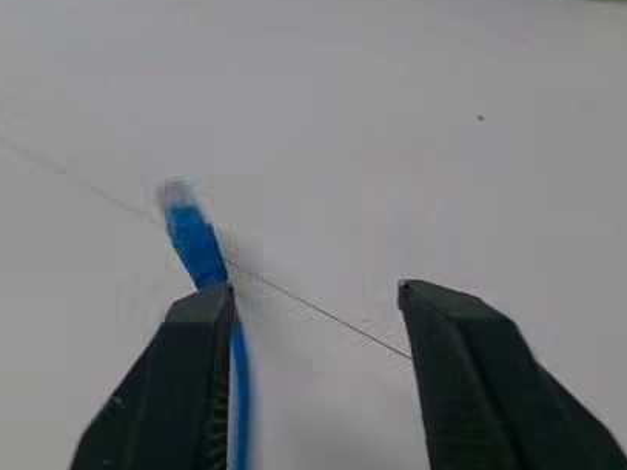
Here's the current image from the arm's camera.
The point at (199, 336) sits 0.076 m from the camera.
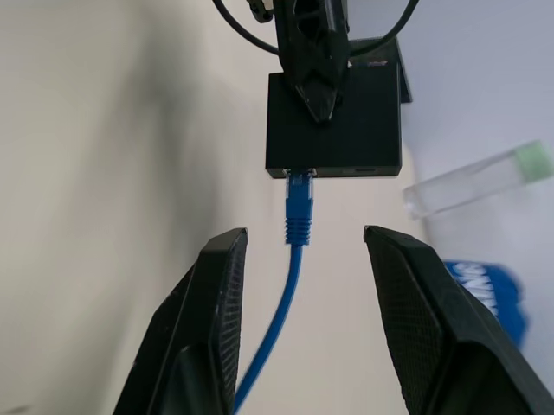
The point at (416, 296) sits 0.066 m from the camera.
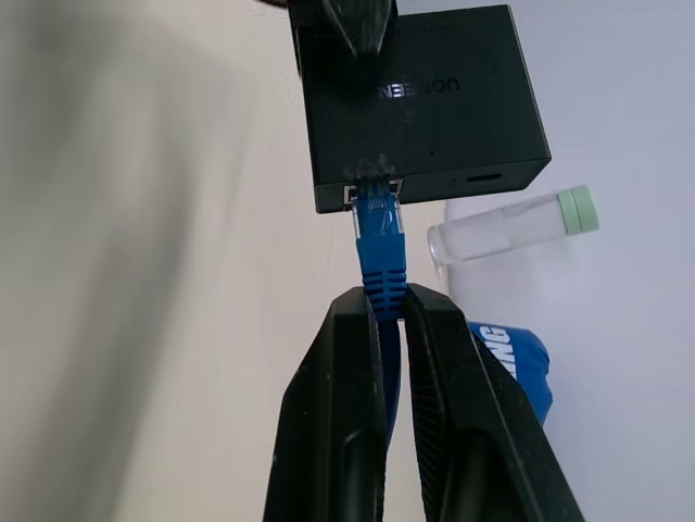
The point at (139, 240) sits 0.194 m from the camera.
